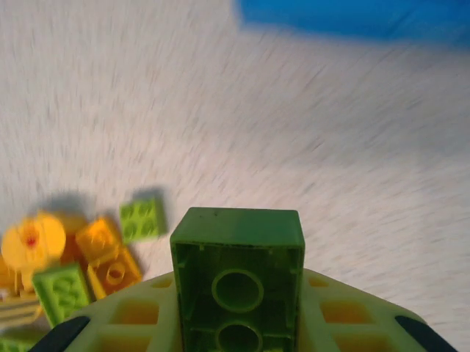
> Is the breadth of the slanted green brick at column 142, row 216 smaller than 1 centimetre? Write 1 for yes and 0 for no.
0
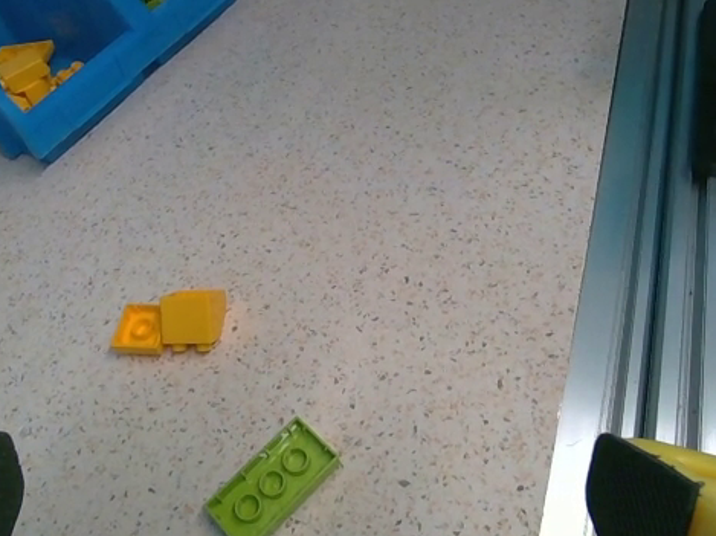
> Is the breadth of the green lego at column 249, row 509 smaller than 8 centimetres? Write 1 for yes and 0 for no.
1
